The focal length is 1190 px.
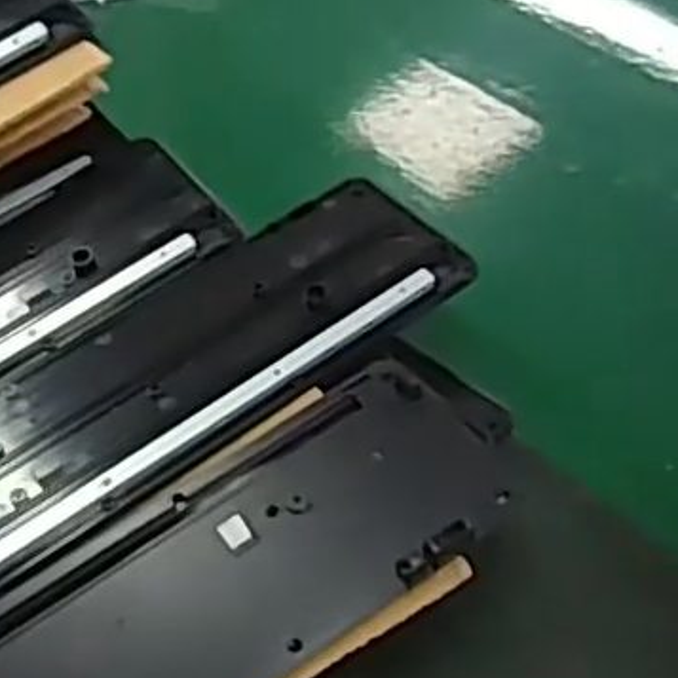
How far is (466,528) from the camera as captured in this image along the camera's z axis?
50.1 cm

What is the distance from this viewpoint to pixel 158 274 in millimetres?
638

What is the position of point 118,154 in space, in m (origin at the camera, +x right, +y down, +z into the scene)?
(-0.130, -0.108, 0.706)

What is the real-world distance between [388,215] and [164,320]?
0.447 feet

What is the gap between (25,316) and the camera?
0.635 meters

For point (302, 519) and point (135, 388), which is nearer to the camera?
point (302, 519)

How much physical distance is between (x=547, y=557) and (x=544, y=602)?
0.022 m

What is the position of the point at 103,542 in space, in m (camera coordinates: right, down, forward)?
(-0.106, 0.091, 0.526)

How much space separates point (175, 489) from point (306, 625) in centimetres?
9.4

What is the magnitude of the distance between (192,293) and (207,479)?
0.126m

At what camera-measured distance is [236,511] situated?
528 mm

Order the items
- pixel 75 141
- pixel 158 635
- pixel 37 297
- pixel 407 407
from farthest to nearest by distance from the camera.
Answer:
pixel 75 141
pixel 37 297
pixel 407 407
pixel 158 635

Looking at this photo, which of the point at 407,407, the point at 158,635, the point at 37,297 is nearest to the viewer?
the point at 158,635

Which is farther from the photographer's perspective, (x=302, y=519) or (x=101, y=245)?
(x=101, y=245)

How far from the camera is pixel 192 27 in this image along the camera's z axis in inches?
37.91

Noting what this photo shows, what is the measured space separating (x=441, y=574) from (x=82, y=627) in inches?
6.16

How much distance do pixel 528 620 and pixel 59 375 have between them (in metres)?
0.261

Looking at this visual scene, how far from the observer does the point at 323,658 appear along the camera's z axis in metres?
0.486

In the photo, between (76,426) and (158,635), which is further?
(76,426)

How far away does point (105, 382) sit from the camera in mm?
593

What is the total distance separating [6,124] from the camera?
0.654 meters

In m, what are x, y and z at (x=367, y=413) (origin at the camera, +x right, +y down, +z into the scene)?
(0.013, 0.035, 0.557)

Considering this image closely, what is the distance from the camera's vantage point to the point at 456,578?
1.678 feet
